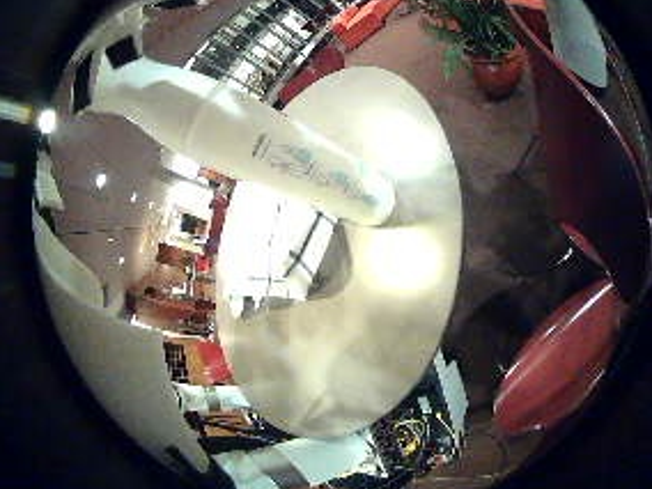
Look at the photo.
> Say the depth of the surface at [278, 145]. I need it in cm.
8.2 cm
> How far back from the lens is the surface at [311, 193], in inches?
4.2 in
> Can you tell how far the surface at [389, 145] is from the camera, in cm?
15.2 cm
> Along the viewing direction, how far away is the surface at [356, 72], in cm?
22.2 cm
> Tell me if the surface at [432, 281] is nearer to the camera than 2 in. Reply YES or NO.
NO
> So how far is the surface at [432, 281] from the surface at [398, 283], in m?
0.028 m
